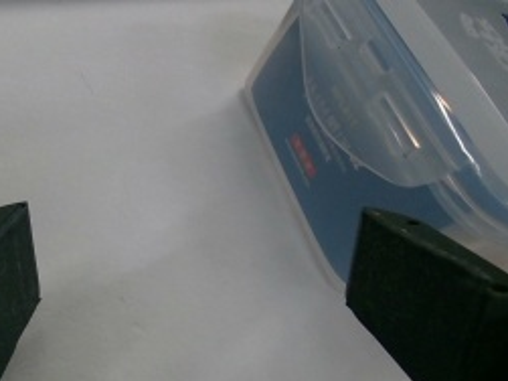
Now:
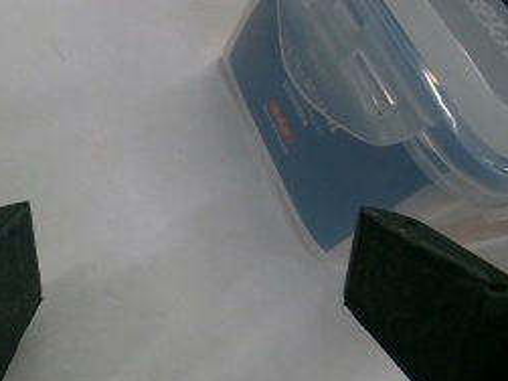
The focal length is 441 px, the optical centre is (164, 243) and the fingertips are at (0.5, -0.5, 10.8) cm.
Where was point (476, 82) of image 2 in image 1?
[499, 126]
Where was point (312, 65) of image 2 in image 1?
[336, 104]
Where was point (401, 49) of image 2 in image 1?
[425, 94]
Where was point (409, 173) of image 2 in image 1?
[433, 213]
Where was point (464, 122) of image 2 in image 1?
[488, 166]
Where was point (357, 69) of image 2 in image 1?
[382, 112]
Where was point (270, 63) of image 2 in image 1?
[293, 99]
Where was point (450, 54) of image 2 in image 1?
[473, 98]
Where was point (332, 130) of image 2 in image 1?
[355, 168]
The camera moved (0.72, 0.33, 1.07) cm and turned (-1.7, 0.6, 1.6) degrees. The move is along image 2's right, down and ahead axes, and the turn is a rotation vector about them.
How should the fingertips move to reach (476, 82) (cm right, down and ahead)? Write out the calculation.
Same point in image 1: (499, 126)
Lens distortion: small
With the camera's turn undone = (499, 126) rotated by (1.7, -0.6, -1.6) degrees = (491, 104)
Parallax in y = 104 - 82 = 22 px
Pixels from centre = 104 - 243 = -139 px
Depth = (focal length * move down - pixels from centre * move ahead) / parallax = (441 * 0.33 - (-139) * 1.07) / 22 = (145.53 - (-148.73)) / 22 = 294.26 / 22 = 13.4 cm
Right of the camera ≈ 9.6 cm
Down from the camera ≈ -5.0 cm
From the fingertips = (right, down, depth) - fingertips = (9.6, -5.0, 13.4) - (0.5, -0.5, 10.8) = (9.1, -4.5, 2.6) cm
Between the fingers? no
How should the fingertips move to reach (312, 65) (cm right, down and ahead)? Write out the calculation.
Same point in image 1: (336, 104)
Lens distortion: small
With the camera's turn undone = (336, 104) rotated by (1.7, -0.6, -1.6) degrees = (328, 85)
Parallax in y = 85 - 65 = 20 px
Pixels from centre = 85 - 243 = -158 px
Depth = (focal length * move down - pixels from centre * move ahead) / parallax = (441 * 0.33 - (-158) * 1.07) / 20 = (145.53 - (-169.06)) / 20 = 314.59 / 20 = 15.7 cm
Right of the camera = (x - centre x) * depth / focal length = (312 - 164) * 15.7 / 441 = 5.3 cm
Down from the camera = (y - centre y) * depth / focal length = (65 - 243) * 15.7 / 441 = -6.3 cm
From the fingertips = (right, down, depth) - fingertips = (5.3, -6.3, 15.7) - (0.5, -0.5, 10.8) = (4.8, -5.8, 4.9) cm
Between the fingers? no
